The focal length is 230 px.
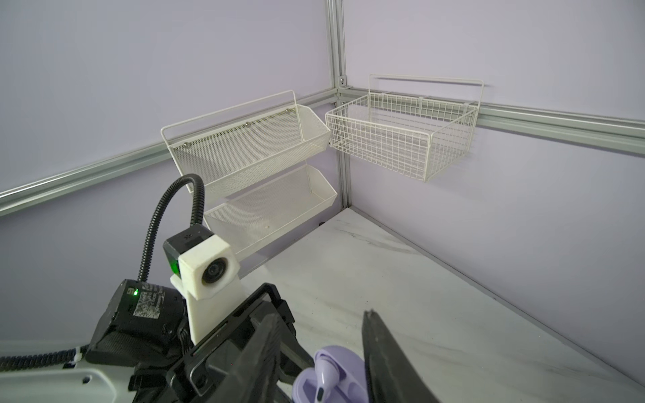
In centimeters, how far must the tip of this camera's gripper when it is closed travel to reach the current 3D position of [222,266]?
10.2

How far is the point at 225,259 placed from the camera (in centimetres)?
16.9

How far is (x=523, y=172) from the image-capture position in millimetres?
414

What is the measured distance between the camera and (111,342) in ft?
0.624

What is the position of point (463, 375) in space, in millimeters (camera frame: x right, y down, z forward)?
(276, 323, 430)

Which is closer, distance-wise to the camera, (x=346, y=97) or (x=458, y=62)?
(x=458, y=62)

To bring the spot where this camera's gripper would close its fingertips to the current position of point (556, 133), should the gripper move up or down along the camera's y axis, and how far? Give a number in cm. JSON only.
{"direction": "up", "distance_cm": 13.6}

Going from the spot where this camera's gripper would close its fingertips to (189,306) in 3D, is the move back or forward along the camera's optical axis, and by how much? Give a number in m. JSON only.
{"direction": "forward", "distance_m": 0.074}

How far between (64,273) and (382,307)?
0.686 m

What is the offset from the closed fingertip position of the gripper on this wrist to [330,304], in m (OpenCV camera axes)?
(0.032, 0.212, 0.485)

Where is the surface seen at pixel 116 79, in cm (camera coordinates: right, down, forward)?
(-36.6, -19.7, 41.0)

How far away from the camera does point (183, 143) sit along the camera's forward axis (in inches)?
19.08

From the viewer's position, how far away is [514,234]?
470mm

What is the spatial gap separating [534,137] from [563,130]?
4.6 cm

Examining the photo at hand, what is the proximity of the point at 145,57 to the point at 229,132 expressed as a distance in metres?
0.190

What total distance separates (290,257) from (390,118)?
0.484 metres

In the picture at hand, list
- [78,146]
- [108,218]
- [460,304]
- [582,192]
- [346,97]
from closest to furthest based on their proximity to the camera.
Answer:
[582,192], [78,146], [108,218], [460,304], [346,97]

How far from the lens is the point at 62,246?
17.40 inches

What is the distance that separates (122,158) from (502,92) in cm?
70.8

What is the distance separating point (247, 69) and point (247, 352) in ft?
1.899

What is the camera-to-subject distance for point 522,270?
0.484 meters

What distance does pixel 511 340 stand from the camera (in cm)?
46.3

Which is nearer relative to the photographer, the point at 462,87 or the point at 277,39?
the point at 462,87

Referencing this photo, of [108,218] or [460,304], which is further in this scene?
[460,304]

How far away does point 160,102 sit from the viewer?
17.95 inches

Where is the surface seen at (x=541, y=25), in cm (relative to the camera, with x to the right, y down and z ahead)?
(32.3, -23.0, 32.7)

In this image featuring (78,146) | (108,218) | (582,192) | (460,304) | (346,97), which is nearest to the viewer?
(582,192)
